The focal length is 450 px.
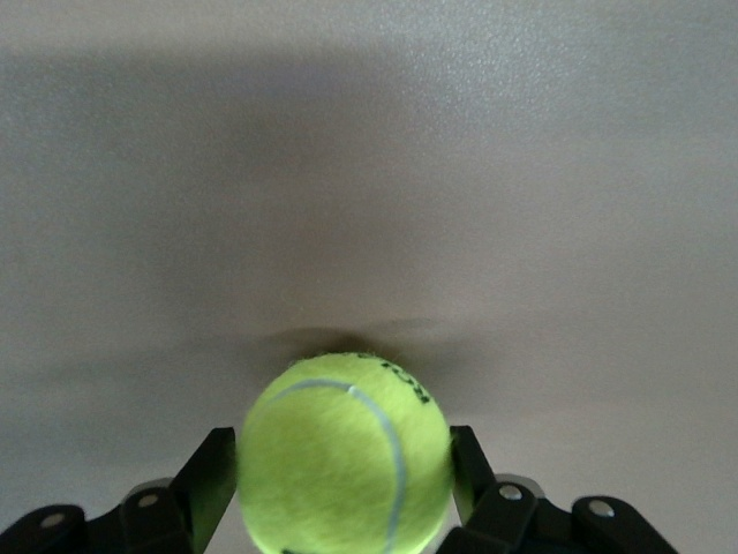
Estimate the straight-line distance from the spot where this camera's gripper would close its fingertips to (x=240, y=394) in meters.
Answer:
0.042

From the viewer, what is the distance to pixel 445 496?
0.421 feet

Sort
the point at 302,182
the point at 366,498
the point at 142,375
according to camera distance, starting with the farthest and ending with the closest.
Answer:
the point at 142,375 > the point at 302,182 > the point at 366,498

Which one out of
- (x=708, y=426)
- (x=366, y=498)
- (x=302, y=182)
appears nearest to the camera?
(x=366, y=498)

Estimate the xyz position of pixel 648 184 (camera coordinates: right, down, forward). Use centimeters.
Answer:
(9.0, -3.1, 14.3)

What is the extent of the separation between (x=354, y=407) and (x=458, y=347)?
0.058 metres

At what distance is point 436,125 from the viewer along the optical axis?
13.3cm

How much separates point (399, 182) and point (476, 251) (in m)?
0.035

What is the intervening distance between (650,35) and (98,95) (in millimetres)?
157

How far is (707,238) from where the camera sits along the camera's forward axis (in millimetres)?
152

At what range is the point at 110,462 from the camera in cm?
17.5

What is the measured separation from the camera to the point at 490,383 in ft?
0.559

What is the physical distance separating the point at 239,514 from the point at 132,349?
8.8 cm

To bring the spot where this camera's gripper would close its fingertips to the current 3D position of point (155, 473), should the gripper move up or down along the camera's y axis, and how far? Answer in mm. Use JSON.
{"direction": "down", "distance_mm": 19}

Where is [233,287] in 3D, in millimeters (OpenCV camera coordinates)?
(-46, 3, 149)

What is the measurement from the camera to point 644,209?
14.7cm

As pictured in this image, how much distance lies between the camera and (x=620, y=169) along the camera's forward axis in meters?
0.141

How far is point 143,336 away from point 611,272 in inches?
6.49

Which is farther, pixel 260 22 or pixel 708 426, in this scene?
pixel 708 426

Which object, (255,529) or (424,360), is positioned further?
(424,360)

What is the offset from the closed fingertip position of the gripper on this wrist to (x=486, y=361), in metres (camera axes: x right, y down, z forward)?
(0.053, -0.029, 0.003)

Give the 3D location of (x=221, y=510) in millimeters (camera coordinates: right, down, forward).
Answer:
(-47, 73, 139)

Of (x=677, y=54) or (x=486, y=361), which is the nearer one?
(x=677, y=54)

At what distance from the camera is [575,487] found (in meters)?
0.195

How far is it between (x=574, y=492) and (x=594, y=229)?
0.122 m

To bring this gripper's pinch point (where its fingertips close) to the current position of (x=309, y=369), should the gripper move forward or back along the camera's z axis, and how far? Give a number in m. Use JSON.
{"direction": "back", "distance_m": 0.032}

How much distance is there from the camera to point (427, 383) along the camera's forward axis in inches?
6.65
